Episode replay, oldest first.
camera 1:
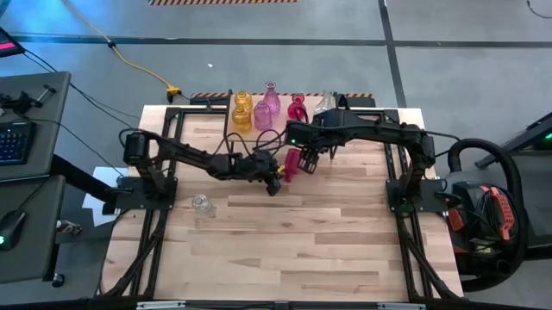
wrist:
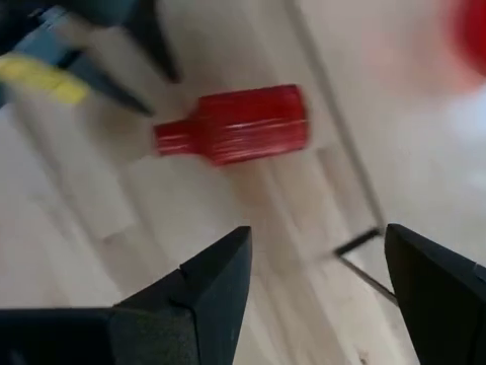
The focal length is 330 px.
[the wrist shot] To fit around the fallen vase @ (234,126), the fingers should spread 0.058 metres.
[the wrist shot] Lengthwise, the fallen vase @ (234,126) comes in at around 0.125 metres.
